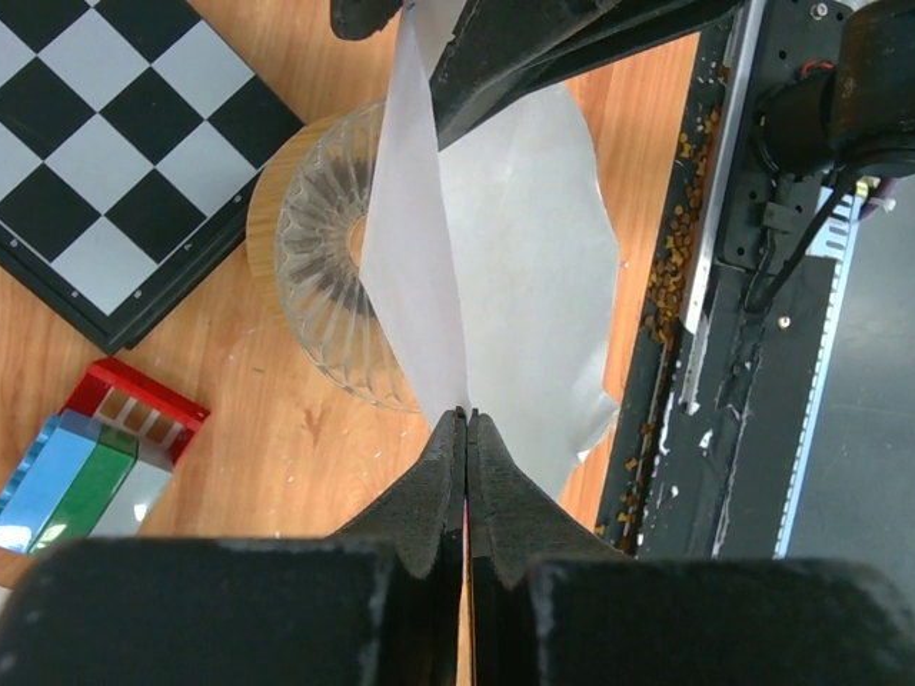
Input: Quick one: lateral offset from the jaws to the chessboard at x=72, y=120? I need it in millimetres. A rough figure will do.
Output: From here, 197 millimetres left.
Input: The chessboard — how far ahead of the fingertips along the approach axis? I need it in millimetres. A rough figure will do.
Output: 197 millimetres ahead.
